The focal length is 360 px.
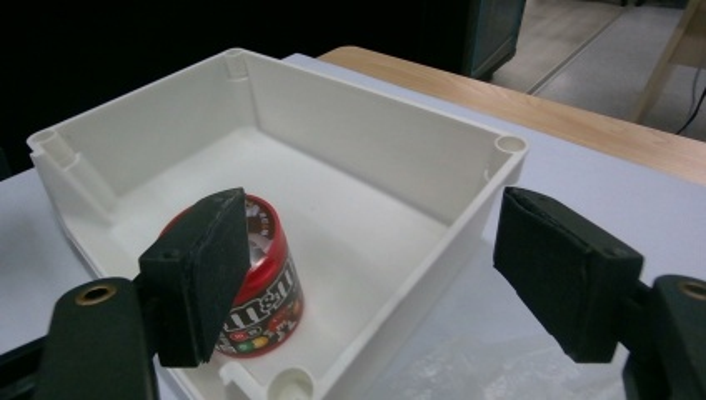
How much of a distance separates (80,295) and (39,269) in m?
0.299

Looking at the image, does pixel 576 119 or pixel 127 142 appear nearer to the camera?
pixel 127 142

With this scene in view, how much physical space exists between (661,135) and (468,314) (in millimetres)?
305

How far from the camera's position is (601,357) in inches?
2.89

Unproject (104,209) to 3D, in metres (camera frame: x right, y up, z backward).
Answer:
(-0.208, -0.008, -0.301)

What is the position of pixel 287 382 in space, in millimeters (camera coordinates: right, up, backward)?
(-22, -62, -122)

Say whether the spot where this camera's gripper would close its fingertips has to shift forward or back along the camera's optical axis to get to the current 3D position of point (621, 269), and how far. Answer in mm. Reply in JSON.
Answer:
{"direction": "back", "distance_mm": 45}

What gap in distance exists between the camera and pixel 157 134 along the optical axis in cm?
32.6

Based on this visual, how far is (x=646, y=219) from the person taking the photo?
10.19 inches

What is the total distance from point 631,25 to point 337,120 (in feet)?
8.710

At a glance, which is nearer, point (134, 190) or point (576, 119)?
point (134, 190)

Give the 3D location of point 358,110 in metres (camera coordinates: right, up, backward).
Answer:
(0.005, 0.068, -0.280)

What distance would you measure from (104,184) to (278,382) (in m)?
0.272

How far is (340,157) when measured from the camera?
0.321 m

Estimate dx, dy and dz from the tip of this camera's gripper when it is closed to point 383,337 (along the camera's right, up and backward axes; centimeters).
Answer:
(0.4, -5.1, -3.9)

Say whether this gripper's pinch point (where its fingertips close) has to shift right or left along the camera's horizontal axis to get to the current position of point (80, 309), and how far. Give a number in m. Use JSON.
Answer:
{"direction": "left", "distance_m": 0.052}

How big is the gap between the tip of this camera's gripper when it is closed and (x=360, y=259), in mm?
146

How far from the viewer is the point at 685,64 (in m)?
1.105

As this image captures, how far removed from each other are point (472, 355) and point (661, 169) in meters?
0.270

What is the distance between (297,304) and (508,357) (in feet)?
0.397

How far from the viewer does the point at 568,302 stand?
0.075 m

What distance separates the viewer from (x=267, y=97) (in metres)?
0.356

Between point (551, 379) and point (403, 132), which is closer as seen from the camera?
point (551, 379)

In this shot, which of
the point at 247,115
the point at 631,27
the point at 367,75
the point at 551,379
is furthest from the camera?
the point at 631,27

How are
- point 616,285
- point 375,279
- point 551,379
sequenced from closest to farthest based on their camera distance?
point 616,285, point 551,379, point 375,279

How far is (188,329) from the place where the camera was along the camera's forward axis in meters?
0.064

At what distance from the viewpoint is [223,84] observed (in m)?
0.356
